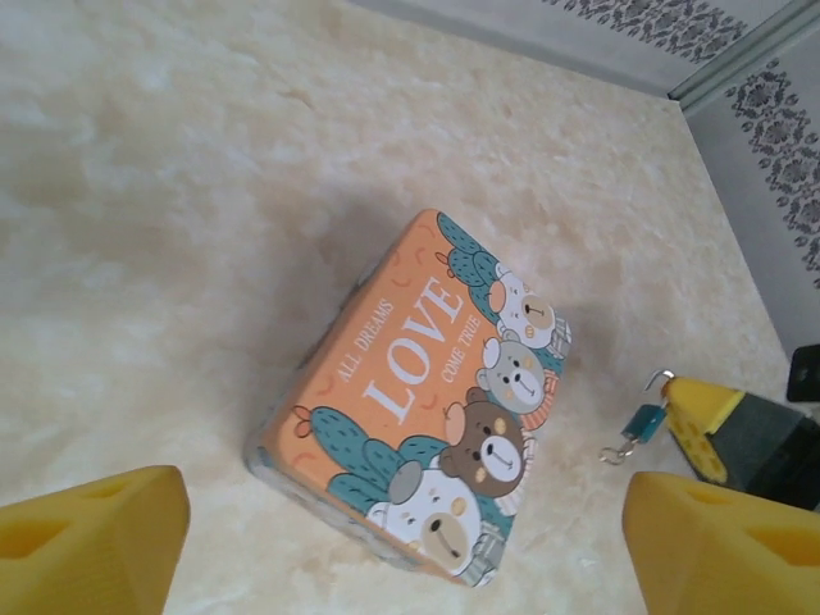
**Question:** What advance is still needed to bring the fingertips level with the tiny teal padlock at (650,420)? Tell me briefly.
**Answer:** 0.19 m along the approach axis.

**Question:** Is the tiny teal padlock at (650,420) left or right of the robot hand? Tell me briefly.
**Answer:** Right, I think.

